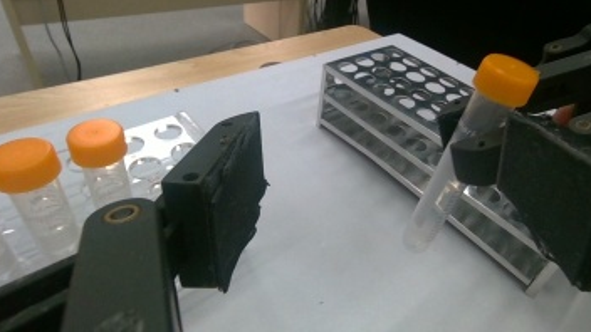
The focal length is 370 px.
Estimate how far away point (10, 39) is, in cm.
177.0
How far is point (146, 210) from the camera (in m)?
0.073
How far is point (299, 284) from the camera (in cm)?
24.0
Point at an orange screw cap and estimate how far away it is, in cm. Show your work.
Location: (506, 77)
Endpoints: (479, 67), (530, 92)
Size in pixels = √((530 - 479)² + (92 - 67)²) = 57 px
True size ≈ 2.0 cm
Depth = focal length × true size / size in pixels = 370 × 2.0 / 57 = 13.0 cm
